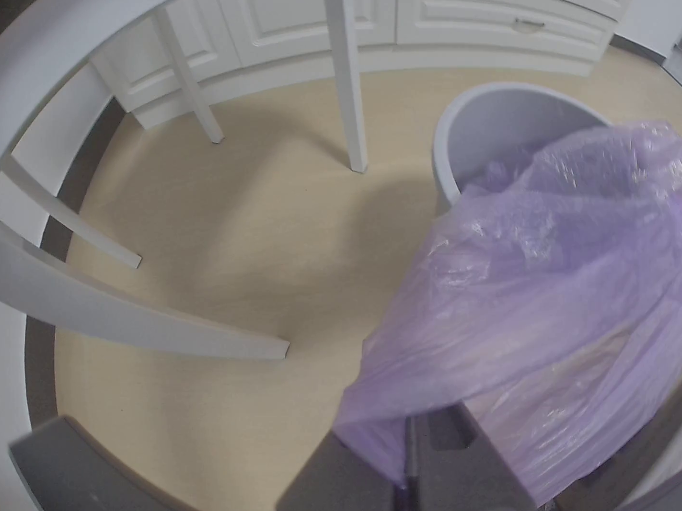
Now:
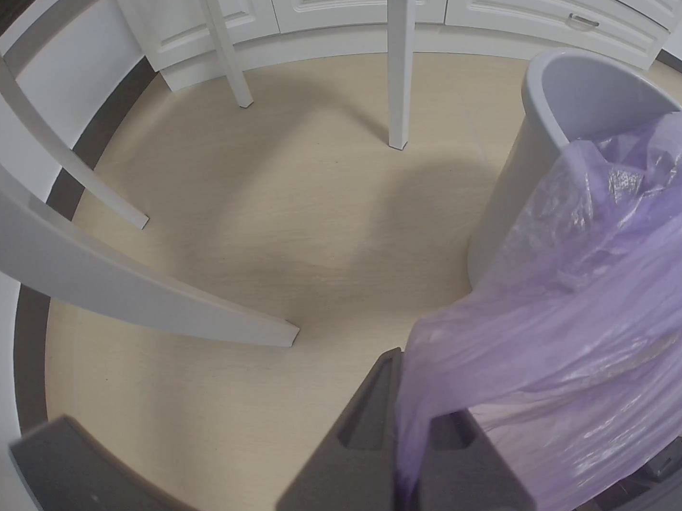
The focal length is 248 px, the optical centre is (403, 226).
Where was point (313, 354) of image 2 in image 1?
[304, 362]
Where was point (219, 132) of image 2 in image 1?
[195, 170]
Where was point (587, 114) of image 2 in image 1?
[513, 135]
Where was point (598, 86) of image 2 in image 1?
[519, 111]
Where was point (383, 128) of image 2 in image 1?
[345, 154]
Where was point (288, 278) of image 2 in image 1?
[275, 300]
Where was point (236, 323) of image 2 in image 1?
[238, 343]
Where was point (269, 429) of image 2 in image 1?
[274, 432]
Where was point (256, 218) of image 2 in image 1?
[240, 249]
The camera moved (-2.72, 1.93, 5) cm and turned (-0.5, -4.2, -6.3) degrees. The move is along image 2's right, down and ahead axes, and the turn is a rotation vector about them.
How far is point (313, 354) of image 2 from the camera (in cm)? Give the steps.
In image 1: (304, 362)
Lens distortion: too large to triangulate
Depth by eye ≈ 26.1 cm
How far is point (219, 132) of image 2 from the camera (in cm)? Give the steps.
In image 1: (195, 170)
Lens distortion: too large to triangulate
Depth by eye ≈ 42.8 cm
